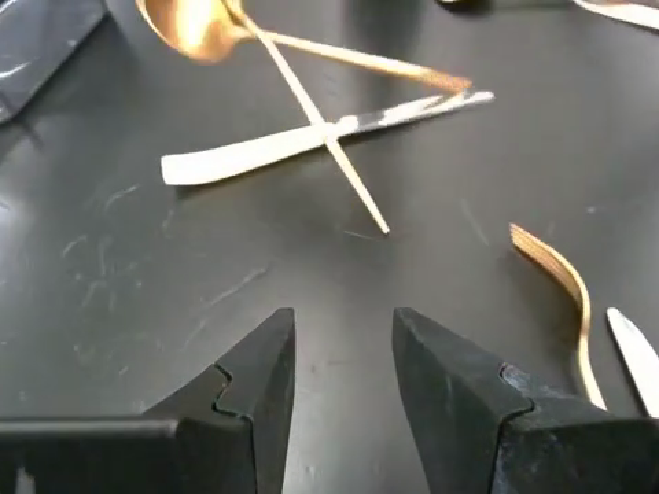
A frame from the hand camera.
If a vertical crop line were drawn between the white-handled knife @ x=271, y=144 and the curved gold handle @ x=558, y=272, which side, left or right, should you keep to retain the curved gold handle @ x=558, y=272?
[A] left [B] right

B

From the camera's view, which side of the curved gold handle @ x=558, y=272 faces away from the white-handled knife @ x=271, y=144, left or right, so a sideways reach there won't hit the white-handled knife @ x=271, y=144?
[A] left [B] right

B

